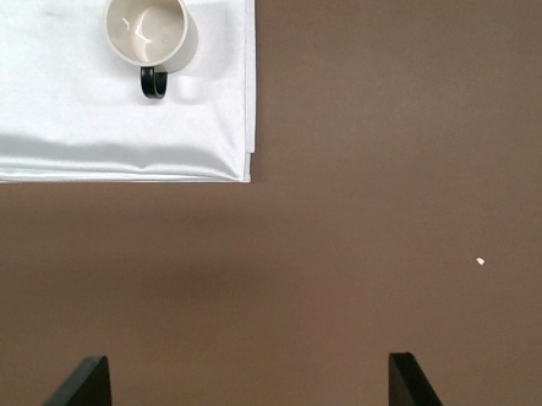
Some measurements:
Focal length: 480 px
Pick the nearer of the spot at pixel column 463, row 278 and the spot at pixel column 56, row 399.
Answer: In this photo, of the spot at pixel column 463, row 278 and the spot at pixel column 56, row 399, the one closer to the camera is the spot at pixel column 56, row 399.
Between the spot at pixel column 444, row 286 and the spot at pixel column 39, row 100, how far is it?
Answer: The distance of the spot at pixel column 39, row 100 from the spot at pixel column 444, row 286 is about 58.2 cm.
What distance separates the spot at pixel column 229, row 339 from the camera?
Answer: The camera's distance to the spot at pixel column 229, row 339 comes out to 64.4 cm.
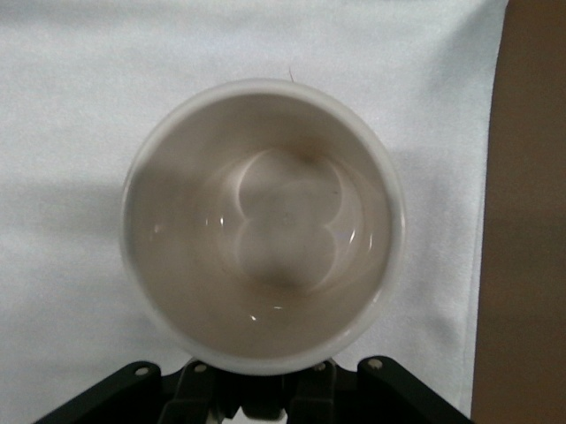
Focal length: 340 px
Pick the nearer of the spot at pixel column 71, row 377 and the spot at pixel column 126, row 380.
Answer: In this photo, of the spot at pixel column 71, row 377 and the spot at pixel column 126, row 380, the one closer to the camera is the spot at pixel column 126, row 380.
Between the spot at pixel column 326, row 209 and the spot at pixel column 86, row 230, how far is it?
Answer: The distance of the spot at pixel column 86, row 230 from the spot at pixel column 326, row 209 is about 14.3 cm.
What distance separates the spot at pixel column 31, row 381 from the camera?
Answer: The camera's distance to the spot at pixel column 31, row 381 comes out to 20.0 cm.
